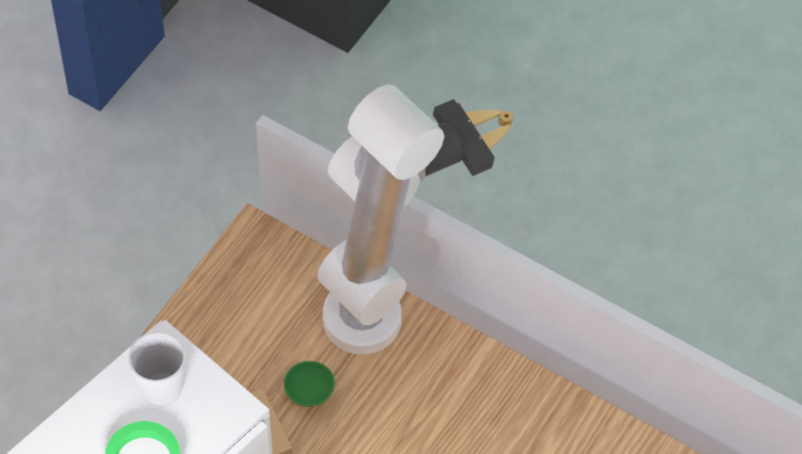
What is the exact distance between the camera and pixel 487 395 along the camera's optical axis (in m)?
3.835

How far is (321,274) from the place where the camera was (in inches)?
149.12

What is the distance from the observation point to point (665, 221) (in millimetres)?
5078

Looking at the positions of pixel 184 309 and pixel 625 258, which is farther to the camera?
pixel 625 258

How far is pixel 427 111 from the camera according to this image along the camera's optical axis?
17.138 ft

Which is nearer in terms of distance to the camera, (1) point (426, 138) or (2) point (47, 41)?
(1) point (426, 138)

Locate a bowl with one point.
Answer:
[308,383]

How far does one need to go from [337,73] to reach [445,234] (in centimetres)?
149.6

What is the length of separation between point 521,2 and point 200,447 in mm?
2219

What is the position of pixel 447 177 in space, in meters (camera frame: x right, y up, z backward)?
(0.100, 0.106, -5.133)

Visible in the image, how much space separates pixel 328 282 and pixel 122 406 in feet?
1.584

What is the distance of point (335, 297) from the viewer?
388.8cm

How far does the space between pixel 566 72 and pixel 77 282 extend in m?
1.164

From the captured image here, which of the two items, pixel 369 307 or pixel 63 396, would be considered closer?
pixel 369 307

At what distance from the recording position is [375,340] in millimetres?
3847

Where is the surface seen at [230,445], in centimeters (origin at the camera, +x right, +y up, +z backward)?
(-24.1, -30.7, -339.8)

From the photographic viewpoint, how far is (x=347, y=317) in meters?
3.837

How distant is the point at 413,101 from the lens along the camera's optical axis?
206.16 inches
